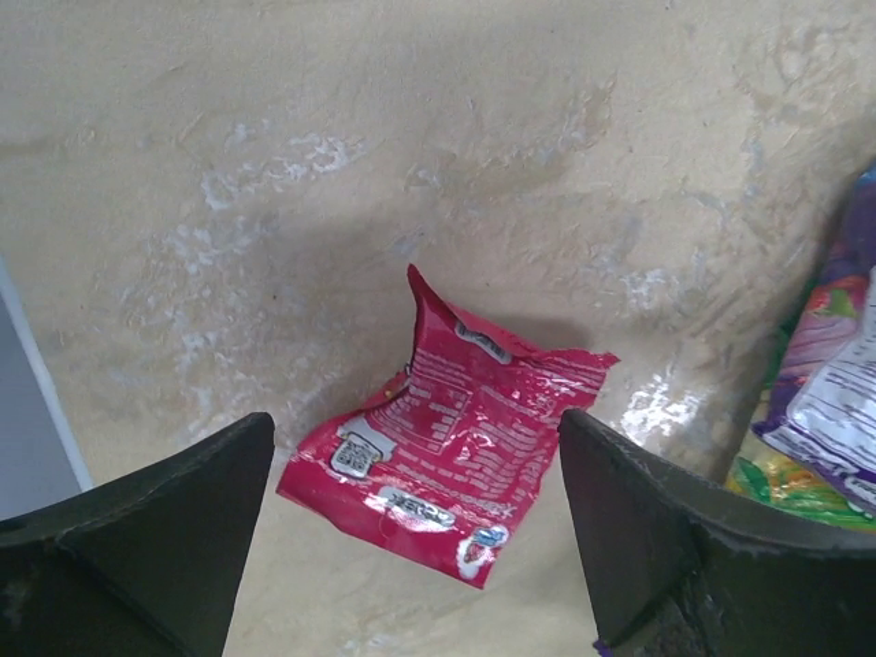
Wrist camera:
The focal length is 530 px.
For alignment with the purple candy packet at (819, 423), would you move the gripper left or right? right
